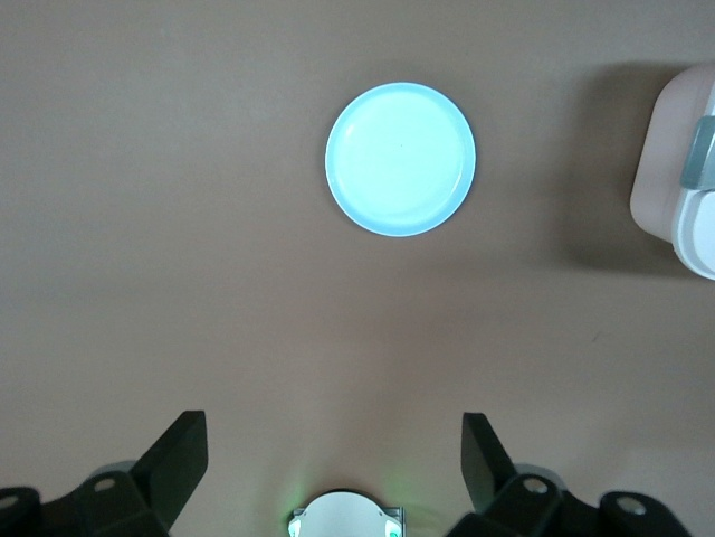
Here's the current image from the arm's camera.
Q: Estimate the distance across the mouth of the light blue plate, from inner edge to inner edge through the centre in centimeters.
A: around 17.2 cm
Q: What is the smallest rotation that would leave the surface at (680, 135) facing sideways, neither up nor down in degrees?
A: around 8 deg
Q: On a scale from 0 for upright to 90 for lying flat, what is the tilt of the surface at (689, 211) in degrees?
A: around 46 deg
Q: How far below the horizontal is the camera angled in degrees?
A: around 73 deg
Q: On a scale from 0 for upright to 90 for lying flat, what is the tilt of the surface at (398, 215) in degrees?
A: around 82 deg
